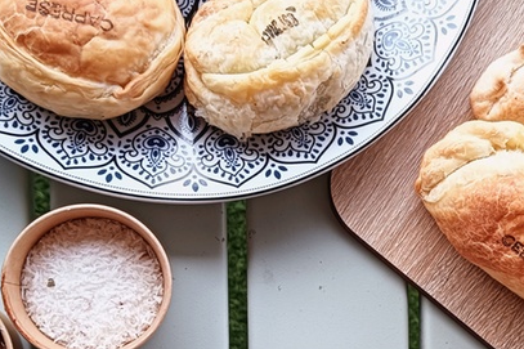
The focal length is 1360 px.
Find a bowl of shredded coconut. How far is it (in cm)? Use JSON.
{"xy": [86, 283], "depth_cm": 66.0}
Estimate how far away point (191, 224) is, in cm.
70.1
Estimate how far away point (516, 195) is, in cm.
66.6
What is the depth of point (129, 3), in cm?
63.8
